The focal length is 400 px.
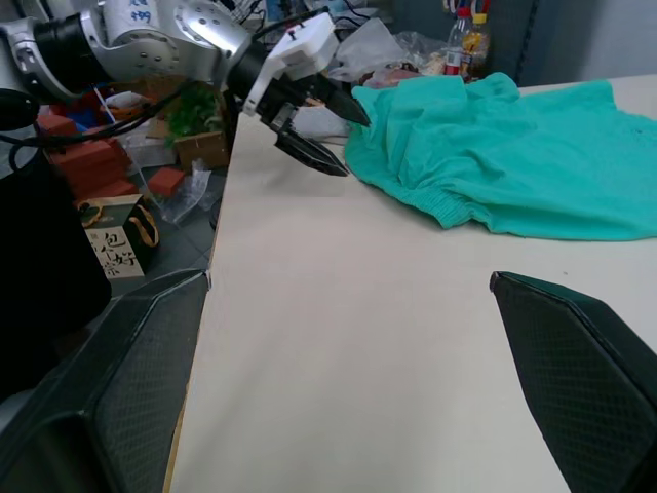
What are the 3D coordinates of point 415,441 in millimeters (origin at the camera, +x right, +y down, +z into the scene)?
(46, 96, 196)

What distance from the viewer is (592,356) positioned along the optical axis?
6.4 cm

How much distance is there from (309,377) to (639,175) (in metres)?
0.37

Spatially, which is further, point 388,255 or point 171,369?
point 388,255

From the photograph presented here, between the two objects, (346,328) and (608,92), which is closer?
(346,328)

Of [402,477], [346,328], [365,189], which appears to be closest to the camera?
[402,477]

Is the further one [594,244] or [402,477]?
[594,244]

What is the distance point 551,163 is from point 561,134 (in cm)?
9.0

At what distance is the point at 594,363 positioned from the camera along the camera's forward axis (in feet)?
0.21

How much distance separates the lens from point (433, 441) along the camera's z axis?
0.19 m

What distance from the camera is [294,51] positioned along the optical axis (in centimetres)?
30.7

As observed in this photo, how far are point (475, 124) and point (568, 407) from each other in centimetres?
42.6

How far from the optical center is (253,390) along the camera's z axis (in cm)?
23.3

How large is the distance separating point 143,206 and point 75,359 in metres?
1.39

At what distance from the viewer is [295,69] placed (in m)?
0.32

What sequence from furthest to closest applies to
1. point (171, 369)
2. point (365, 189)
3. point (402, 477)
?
point (365, 189) → point (402, 477) → point (171, 369)

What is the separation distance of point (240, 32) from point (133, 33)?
0.278 feet

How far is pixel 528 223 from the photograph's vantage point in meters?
0.33

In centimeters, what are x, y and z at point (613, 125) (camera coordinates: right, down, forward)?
(35.1, -14.5, 47.0)

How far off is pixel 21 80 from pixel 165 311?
13.91 inches

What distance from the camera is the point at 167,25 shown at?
1.020 ft

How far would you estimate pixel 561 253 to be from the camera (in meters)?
0.30

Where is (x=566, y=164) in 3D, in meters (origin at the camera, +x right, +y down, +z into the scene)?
(0.241, -0.080, 0.388)
